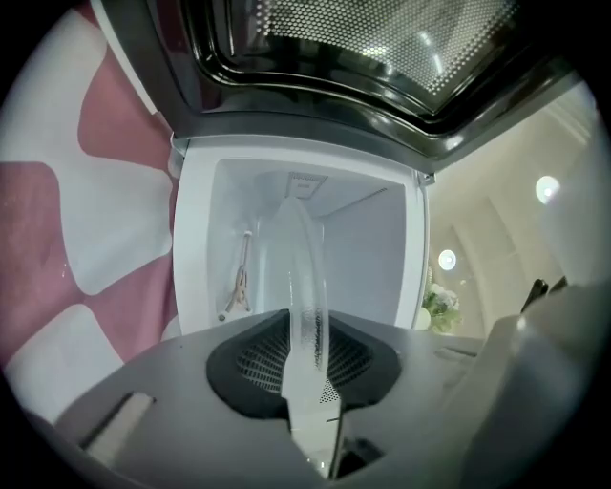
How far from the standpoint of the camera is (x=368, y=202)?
0.18 metres

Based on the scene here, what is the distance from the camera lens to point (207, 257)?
0.10m

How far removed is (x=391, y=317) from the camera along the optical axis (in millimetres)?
128

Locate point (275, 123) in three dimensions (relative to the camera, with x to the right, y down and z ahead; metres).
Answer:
(-0.018, -0.078, 0.078)

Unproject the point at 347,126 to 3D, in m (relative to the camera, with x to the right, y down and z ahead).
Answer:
(0.029, -0.076, 0.078)

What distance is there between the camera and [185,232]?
9.3 centimetres

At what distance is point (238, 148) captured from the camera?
97 millimetres

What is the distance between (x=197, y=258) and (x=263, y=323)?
0.224 ft

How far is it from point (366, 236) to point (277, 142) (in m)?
0.16

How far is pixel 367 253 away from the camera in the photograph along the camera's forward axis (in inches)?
7.45

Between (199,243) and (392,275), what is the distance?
181 millimetres

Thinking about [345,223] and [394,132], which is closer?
[394,132]

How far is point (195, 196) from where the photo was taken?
94 millimetres

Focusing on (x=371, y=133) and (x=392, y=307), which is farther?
(x=392, y=307)

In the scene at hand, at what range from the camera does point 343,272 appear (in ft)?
0.87

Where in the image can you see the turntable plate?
[304, 278]

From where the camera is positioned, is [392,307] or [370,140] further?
[392,307]
